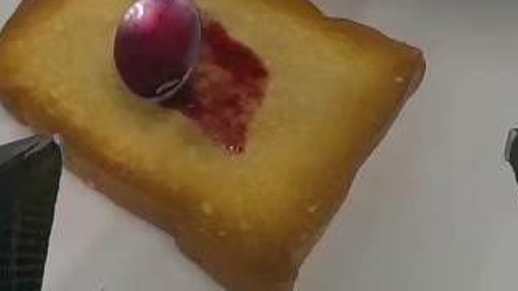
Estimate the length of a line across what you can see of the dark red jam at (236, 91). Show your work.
Real size ~ 2.5 cm
Opposite edges: (194, 74), (261, 101)
Size in the image = sqrt((261 - 194)**2 + (101 - 74)**2) = 72 px
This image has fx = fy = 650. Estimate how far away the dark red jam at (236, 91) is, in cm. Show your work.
Depth = focal length * real size / size in the image = 650 * 2.5 / 72 = 22.6 cm
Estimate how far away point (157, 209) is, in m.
0.196
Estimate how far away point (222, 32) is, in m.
0.236
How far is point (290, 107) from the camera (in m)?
0.216
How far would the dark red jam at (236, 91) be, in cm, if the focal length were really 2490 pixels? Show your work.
Depth = focal length * real size / size in the image = 2490 * 2.5 / 72 = 86.5 cm
